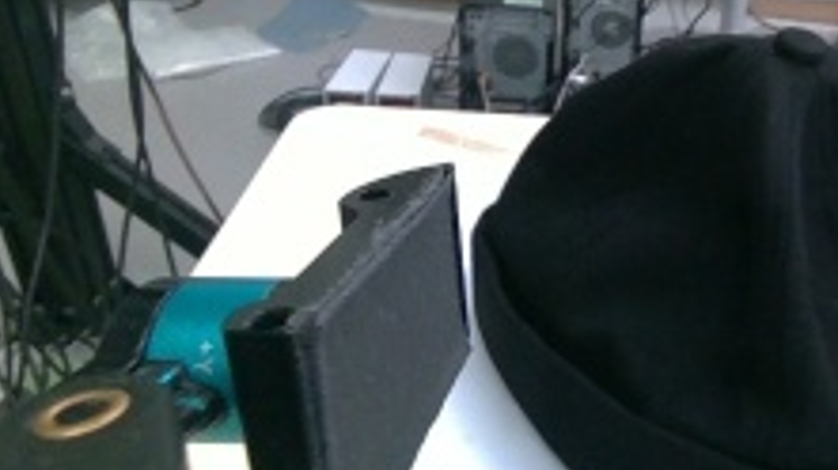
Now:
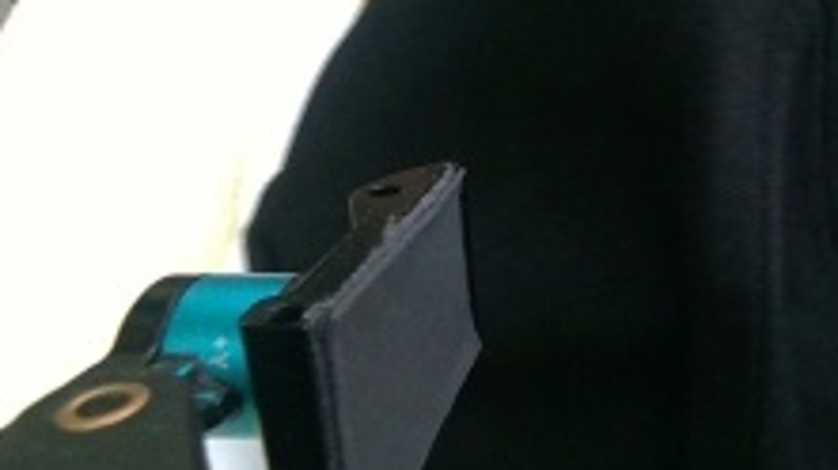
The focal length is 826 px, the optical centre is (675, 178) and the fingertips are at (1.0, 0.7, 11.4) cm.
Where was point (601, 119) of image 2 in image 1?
[702, 147]
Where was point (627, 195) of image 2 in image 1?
[715, 188]
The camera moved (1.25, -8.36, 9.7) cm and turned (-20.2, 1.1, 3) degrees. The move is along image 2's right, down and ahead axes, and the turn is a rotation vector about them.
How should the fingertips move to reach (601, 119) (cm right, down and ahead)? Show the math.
Same point in image 1: (702, 147)
Lens distortion: small
Without the rotation = (702, 147) rotated by (20.2, -1.1, -3) degrees = (678, -162)
Disparity in y = -162 - 119 = -281 px
Pixels from centre = -162 - 178 = -340 px
Depth = (focal length * move down - pixels from centre * move ahead) / disparity = (826 * (-8.36) - (-340) * 9.7) / (-281) = (-6905.36 - (-3298)) / (-281) = -3607.36 / (-281) = 12.8 cm
Right of the camera = (x - centre x) * depth / focal length = (601 - 675) * 12.8 / 826 = -1.1 cm
Down from the camera = (y - centre y) * depth / focal length = (119 - 178) * 12.8 / 826 = -0.9 cm
From the fingertips = (right, down, depth) - fingertips = (-1.1, -0.9, 12.8) - (1.0, 0.7, 11.4) = (-2.1, -1.6, 1.4) cm
Would closing now pinch that exact spot? no
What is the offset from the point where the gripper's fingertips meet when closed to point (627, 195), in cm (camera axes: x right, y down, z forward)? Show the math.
Same point in image 1: (715, 188)
Lens distortion: small
Without the rotation = (715, 188) rotated by (20.2, -1.1, -3) degrees = (693, -116)
Disparity in y = -116 - 195 = -311 px
Pixels from centre = -116 - 178 = -294 px
Depth = (focal length * move down - pixels from centre * move ahead) / disparity = (826 * (-8.36) - (-294) * 9.7) / (-311) = (-6905.36 - (-2851.8)) / (-311) = -4053.56 / (-311) = 13.0 cm
Right of the camera = (x - centre x) * depth / focal length = (627 - 675) * 13.0 / 826 = -0.8 cm
Down from the camera = (y - centre y) * depth / focal length = (195 - 178) * 13.0 / 826 = 0.3 cm
From the fingertips = (right, down, depth) - fingertips = (-0.8, 0.3, 13.0) - (1.0, 0.7, 11.4) = (-1.8, -0.4, 1.6) cm
Would closing now pinch that exact spot? no
